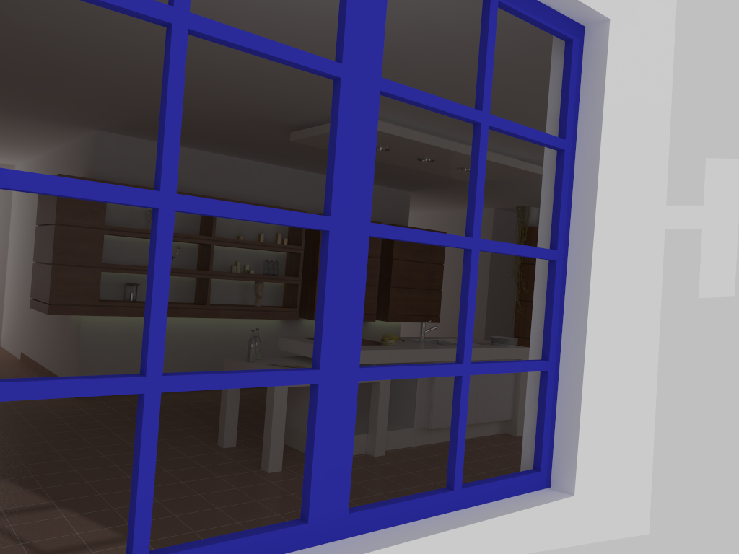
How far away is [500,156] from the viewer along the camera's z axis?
5362 mm

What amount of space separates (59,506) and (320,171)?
478 cm

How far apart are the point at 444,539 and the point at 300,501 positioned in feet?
7.53

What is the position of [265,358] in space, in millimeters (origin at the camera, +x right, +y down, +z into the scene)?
(-797, 621, 4893)

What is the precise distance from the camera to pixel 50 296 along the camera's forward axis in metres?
5.42

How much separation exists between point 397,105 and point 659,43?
240 cm

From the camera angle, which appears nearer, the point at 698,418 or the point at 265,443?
the point at 698,418

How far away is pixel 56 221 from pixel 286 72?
2.80m

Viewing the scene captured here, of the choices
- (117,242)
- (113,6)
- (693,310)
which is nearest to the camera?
(113,6)

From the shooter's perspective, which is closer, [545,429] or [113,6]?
[113,6]

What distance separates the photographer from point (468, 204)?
1719 millimetres

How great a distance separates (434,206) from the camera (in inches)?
390

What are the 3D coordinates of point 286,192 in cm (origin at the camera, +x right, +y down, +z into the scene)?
(-95, -95, 726)

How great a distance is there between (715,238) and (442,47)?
1.59 meters

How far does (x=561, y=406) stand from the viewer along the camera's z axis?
6.45 ft

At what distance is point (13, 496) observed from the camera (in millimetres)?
3433

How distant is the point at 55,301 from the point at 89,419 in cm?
106

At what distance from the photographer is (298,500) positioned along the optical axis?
3704 mm

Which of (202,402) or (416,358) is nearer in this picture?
(416,358)

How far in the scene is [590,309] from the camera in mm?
1921

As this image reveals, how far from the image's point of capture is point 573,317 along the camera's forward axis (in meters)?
1.95

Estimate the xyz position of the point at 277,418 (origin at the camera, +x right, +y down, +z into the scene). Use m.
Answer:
(-0.60, 0.92, 4.19)

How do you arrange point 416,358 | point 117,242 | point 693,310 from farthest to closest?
1. point 117,242
2. point 416,358
3. point 693,310
